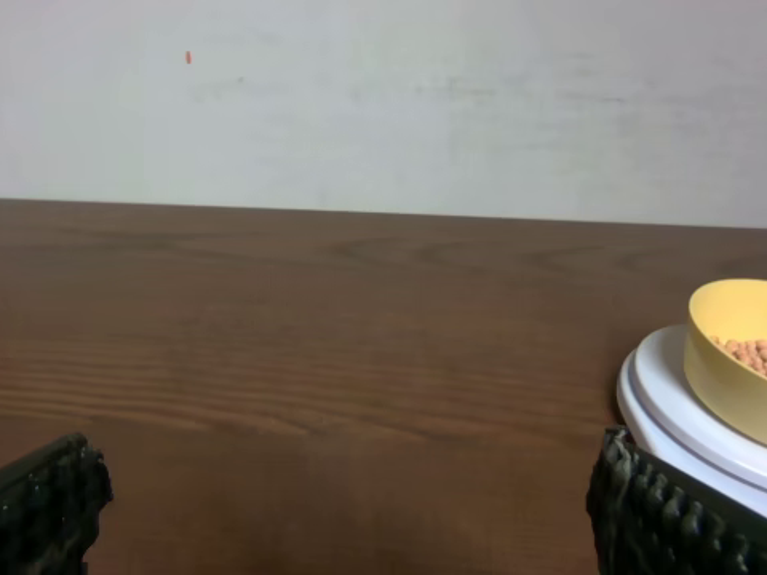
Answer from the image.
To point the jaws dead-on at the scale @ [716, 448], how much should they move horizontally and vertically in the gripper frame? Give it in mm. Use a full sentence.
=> To center the scale @ [716, 448] on the tool axis, the gripper moves 193 millimeters to the right and 124 millimeters down.
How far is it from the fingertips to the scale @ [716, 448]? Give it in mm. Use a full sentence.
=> The Euclidean distance from the gripper fingertips to the scale @ [716, 448] is 267 millimeters.
